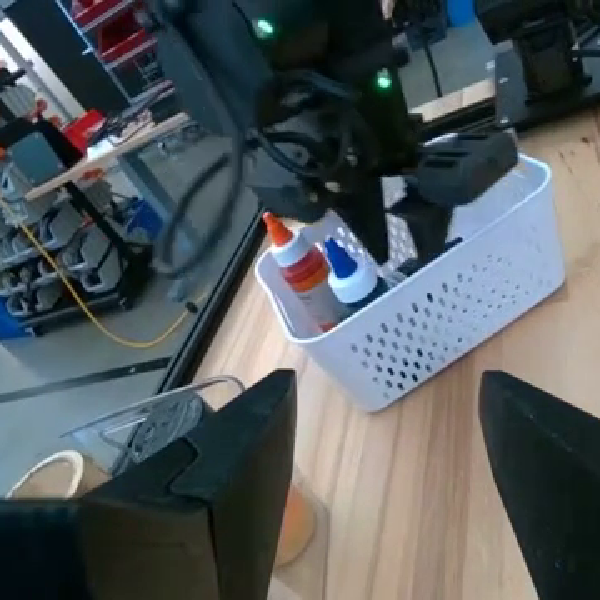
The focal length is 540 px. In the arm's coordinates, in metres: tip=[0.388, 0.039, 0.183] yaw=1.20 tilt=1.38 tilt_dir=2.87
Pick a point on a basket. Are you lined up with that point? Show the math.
Basket: pixel (495, 275)
Where the gripper would land if lowered vertically: below the image
Gap right in the image: about 0.037 m
Gap up in the image: about 0.212 m
Image right, in the arm's axes = (cos(yaw), sin(yaw)) = (cos(1.20), sin(1.20)) = (0.362, 0.932)
Image up, in the arm's axes = (-sin(yaw), cos(yaw)) = (-0.932, 0.362)
Move = gap right * image right + gap up * image up = 0.037 * (0.362, 0.932) + 0.212 * (-0.932, 0.362) = (-0.184, 0.111) m
Target = tip + move = (0.388, 0.039) + (-0.184, 0.111) = (0.204, 0.150) m
Distance to move = sqrt((-0.184)^2 + 0.111^2) = 0.215 m
Lined up (within 0.02 m)? 0.215 >= 0.02, so no
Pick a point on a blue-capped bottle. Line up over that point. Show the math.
Blue-capped bottle: pixel (355, 282)
Where the gripper would land if lowered vertically: below the image
Gap right in the image: about -0.056 m
Gap up in the image: about 0.267 m
Image right, in the arm's axes = (cos(yaw), sin(yaw)) = (cos(1.20), sin(1.20)) = (0.362, 0.932)
Image up, in the arm's axes = (-sin(yaw), cos(yaw)) = (-0.932, 0.362)
Move = gap right * image right + gap up * image up = -0.056 * (0.362, 0.932) + 0.267 * (-0.932, 0.362) = (-0.269, 0.044) m
Target = tip + move = (0.388, 0.039) + (-0.269, 0.044) = (0.119, 0.083) m
Distance to move = sqrt((-0.269)^2 + 0.044^2) = 0.273 m
Lined up already (within 0.02 m)? 0.273 >= 0.02, so no
